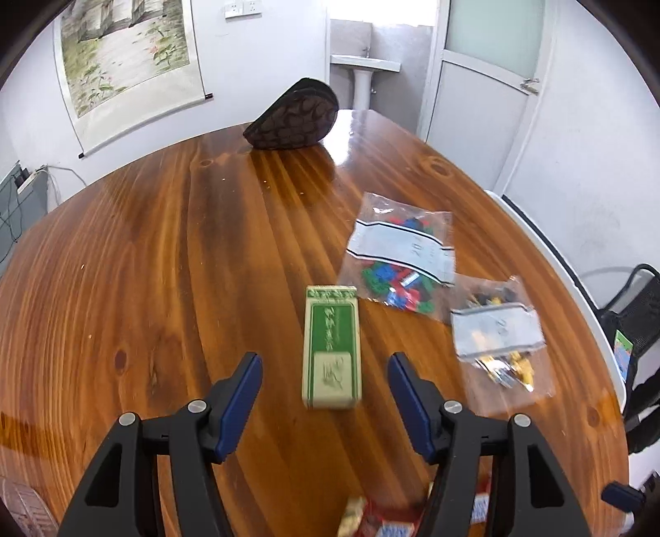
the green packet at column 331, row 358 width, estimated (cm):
3
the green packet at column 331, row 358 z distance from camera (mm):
133
